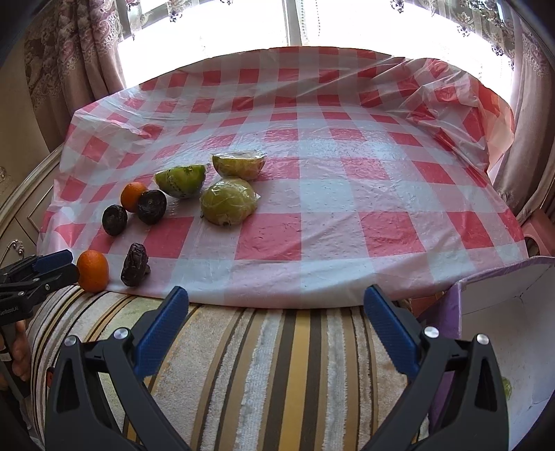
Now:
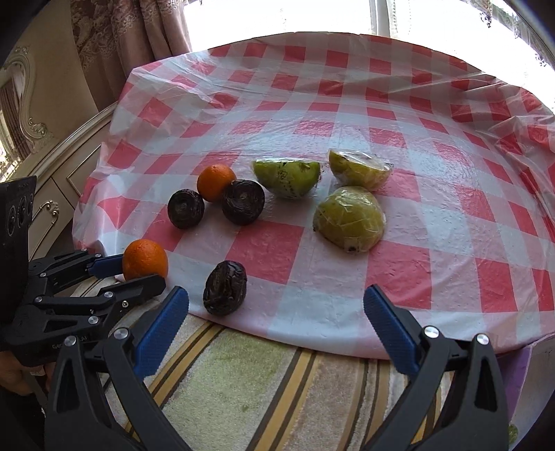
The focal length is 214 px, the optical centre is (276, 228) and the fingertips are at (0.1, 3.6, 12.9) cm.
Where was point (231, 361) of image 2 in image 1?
[135, 314]
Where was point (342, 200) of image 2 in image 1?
[213, 188]
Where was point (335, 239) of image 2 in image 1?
[213, 219]
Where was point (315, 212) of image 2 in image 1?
[200, 203]
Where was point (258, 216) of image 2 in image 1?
[162, 215]
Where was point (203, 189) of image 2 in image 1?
[124, 203]
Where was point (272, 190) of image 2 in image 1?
[171, 194]
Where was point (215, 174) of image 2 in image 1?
[131, 189]
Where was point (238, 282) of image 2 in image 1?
[137, 255]
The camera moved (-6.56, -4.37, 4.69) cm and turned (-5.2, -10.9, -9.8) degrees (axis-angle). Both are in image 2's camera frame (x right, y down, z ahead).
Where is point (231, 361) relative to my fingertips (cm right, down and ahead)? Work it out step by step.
Match in image 1: (135, 314)
Lens distortion: significant, but it mostly cancels in the depth
Corrected for the turn = (135, 314) rotated by (5.2, 10.9, 9.8) degrees = (181, 266)
Shift in y = 266 - 361 = -95 px
Pixels from centre = 266 - 228 = 38 px
Depth = (focal length * move down - pixels from centre * move ahead) / shift = (214 * (-4.37) - 38 * 4.69) / (-95) = (-935.18 - 178.22) / (-95) = -1113.4 / (-95) = 11.7 cm
Right of the camera ≈ -2.9 cm
Down from the camera ≈ 8.6 cm
From the fingertips = (right, down, depth) - fingertips = (-2.9, 8.6, 11.7) - (0.1, 3.6, 12.9) = (-3.0, 5.0, -1.2) cm
Between the fingers? no
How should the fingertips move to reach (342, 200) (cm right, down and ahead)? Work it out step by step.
Match in image 1: (213, 188)
Lens distortion: small
Corrected for the turn = (213, 188) rotated by (5.2, 10.9, 9.8) degrees = (263, 163)
Shift in x = 263 - 342 = -79 px
Pixels from centre = 263 - 276 = -13 px
Depth = (focal length * move right - pixels from centre * move ahead) / shift = (214 * (-6.56) - (-13) * 4.69) / (-79) = (-1403.84 - (-60.97)) / (-79) = -1342.87 / (-79) = 17.0 cm
Right of the camera ≈ 5.5 cm
Down from the camera ≈ -2.3 cm
From the fingertips = (right, down, depth) - fingertips = (5.5, -2.3, 17.0) - (0.1, 3.6, 12.9) = (5.4, -5.9, 4.1) cm
Between the fingers? no
